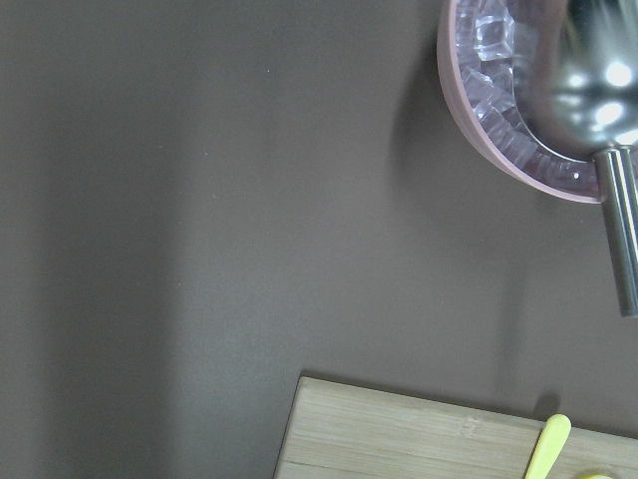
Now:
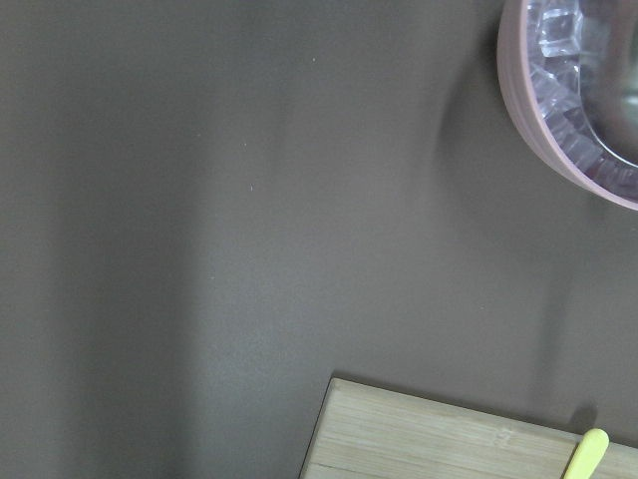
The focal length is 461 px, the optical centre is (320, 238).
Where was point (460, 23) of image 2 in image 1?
[405, 33]
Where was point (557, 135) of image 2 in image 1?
[497, 133]
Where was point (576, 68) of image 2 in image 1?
[510, 70]
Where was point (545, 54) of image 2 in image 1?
[482, 58]
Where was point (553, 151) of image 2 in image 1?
[489, 148]
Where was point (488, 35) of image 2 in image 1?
[433, 43]
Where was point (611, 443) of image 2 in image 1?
[573, 428]
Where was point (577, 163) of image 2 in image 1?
[516, 158]
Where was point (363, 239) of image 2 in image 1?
[324, 241]
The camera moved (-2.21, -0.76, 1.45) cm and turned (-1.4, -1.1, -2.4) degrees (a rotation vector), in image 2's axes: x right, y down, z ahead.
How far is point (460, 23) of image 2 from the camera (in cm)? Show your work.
Same point in image 1: (405, 33)
Lens distortion: small
Without the rotation = (405, 33) rotated by (1.4, 1.1, 2.4) degrees = (424, 23)
Disparity in x = 424 - 460 = -36 px
Pixels from centre = 424 - 320 = 104 px
Depth = (focal length × move right - pixels from centre × move ahead) / disparity = (461 × (-2.21) - 104 × 1.45) / (-36) = (-1018.81 - 150.8) / (-36) = -1169.61 / (-36) = 32.5 cm
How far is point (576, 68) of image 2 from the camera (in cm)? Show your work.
Same point in image 1: (510, 70)
Lens distortion: small
Without the rotation = (510, 70) rotated by (1.4, 1.1, 2.4) degrees = (529, 64)
Disparity in x = 529 - 576 = -47 px
Pixels from centre = 529 - 320 = 209 px
Depth = (focal length × move right - pixels from centre × move ahead) / disparity = (461 × (-2.21) - 209 × 1.45) / (-47) = (-1018.81 - 303.05) / (-47) = -1321.86 / (-47) = 28.1 cm
